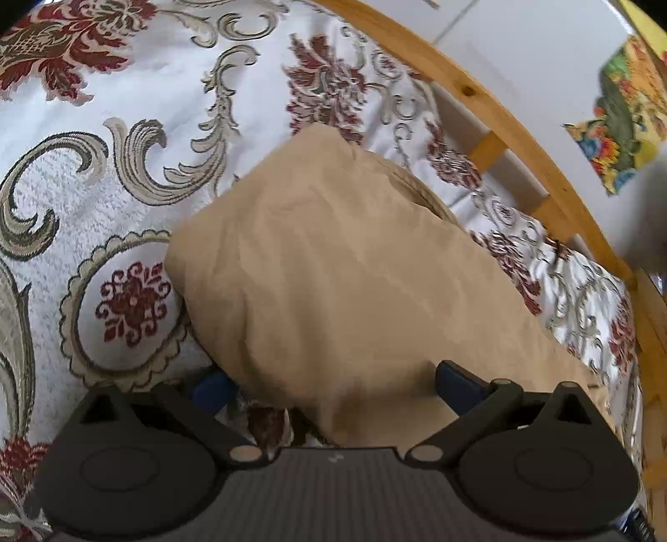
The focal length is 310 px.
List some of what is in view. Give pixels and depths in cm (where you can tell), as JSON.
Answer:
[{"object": "wooden rail", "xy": [492, 109], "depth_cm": 44.8}, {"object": "tan garment", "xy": [354, 271]}, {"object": "flowered bedspread", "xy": [104, 138], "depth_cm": 11.5}]

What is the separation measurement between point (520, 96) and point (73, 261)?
2.369 ft

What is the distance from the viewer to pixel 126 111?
0.412ft

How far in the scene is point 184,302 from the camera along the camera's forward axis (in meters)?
0.132

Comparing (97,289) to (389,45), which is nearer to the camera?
(97,289)

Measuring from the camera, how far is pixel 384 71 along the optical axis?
0.371 m

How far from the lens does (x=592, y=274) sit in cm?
49.0

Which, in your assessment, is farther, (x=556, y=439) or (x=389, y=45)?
(x=389, y=45)

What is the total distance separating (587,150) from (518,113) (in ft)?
0.646

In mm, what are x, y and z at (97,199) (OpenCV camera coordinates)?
(-118, -44, 113)

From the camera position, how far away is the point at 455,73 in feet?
1.392

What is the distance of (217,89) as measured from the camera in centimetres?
18.9

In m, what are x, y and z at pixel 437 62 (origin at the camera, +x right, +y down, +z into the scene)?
(0.177, -0.405, 0.421)

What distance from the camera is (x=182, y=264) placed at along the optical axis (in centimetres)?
12.9

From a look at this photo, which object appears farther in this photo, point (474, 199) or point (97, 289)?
point (474, 199)

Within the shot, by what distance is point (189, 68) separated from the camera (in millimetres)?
167

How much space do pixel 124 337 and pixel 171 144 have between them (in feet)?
0.393

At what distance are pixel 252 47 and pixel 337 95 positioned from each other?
127 millimetres
